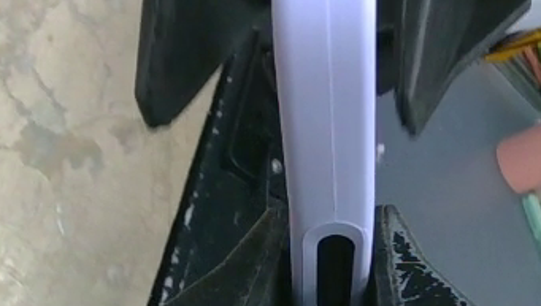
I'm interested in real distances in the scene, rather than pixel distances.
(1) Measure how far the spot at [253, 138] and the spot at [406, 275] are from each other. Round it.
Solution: roughly 38 cm
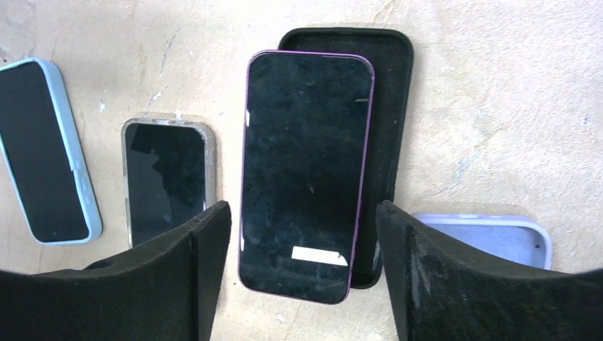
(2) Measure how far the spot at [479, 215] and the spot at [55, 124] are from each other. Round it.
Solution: roughly 31 cm
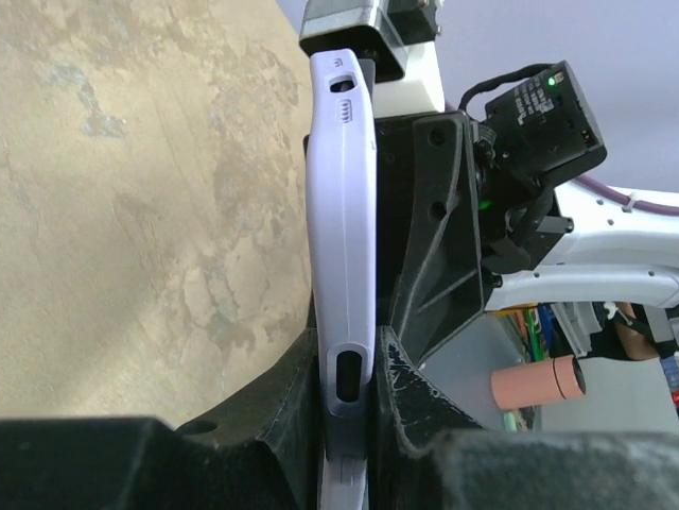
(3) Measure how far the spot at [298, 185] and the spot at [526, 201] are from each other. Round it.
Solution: roughly 27 cm
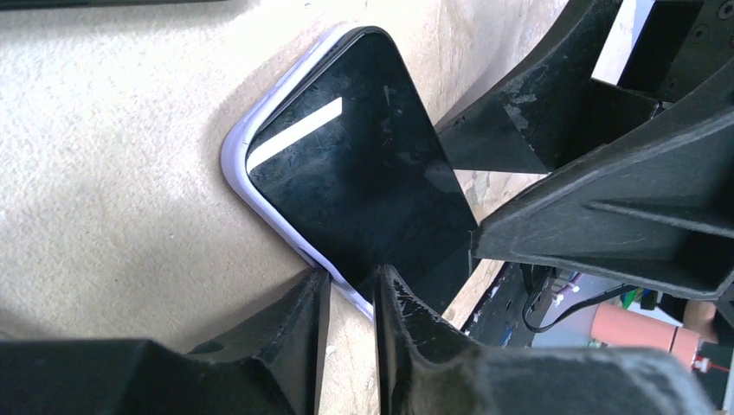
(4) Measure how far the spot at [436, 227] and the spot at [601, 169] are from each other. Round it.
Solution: roughly 8 cm
